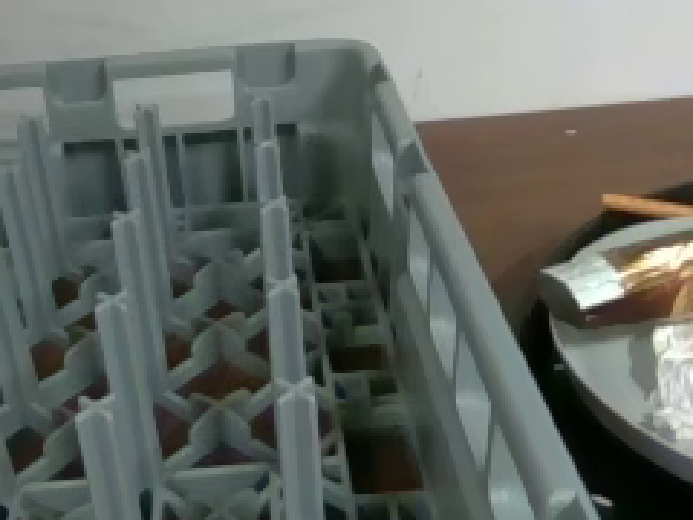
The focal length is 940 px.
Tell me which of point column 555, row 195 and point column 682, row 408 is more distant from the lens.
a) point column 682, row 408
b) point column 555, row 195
b) point column 555, row 195
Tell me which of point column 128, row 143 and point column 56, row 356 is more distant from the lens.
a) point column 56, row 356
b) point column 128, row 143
b) point column 128, row 143
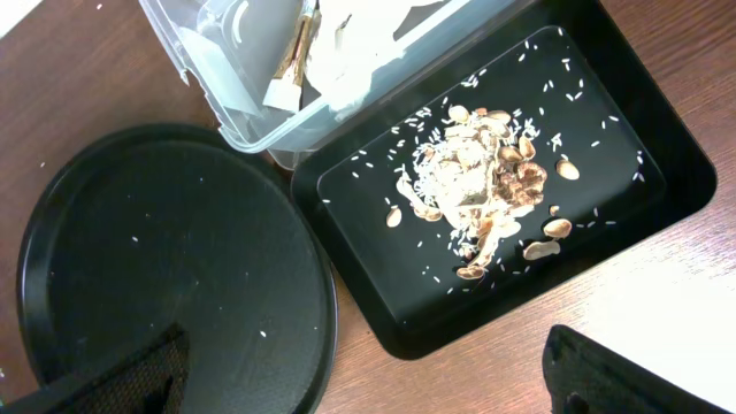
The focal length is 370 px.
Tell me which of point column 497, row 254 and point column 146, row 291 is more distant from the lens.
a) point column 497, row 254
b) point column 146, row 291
b) point column 146, row 291
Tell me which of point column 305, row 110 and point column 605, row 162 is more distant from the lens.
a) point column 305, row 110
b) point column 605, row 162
b) point column 605, row 162
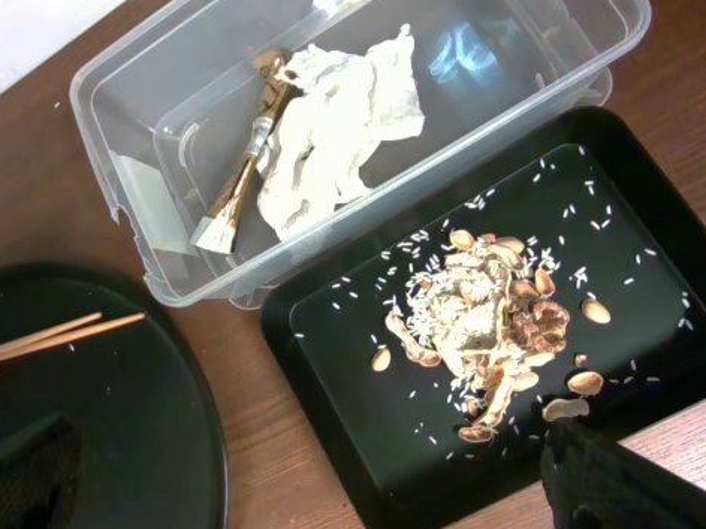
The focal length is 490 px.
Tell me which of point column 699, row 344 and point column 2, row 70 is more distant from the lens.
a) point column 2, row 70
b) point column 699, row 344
a) point column 2, row 70
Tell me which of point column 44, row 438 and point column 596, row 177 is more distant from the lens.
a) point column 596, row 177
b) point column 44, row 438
a) point column 596, row 177
